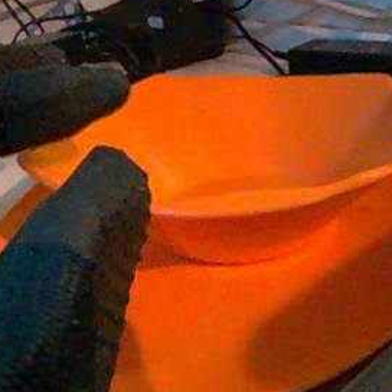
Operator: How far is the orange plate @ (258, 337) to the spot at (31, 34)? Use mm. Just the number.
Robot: 641
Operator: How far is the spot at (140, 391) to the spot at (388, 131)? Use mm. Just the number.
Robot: 176
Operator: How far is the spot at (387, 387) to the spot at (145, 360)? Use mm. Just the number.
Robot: 89
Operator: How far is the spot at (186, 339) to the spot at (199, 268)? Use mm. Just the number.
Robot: 48
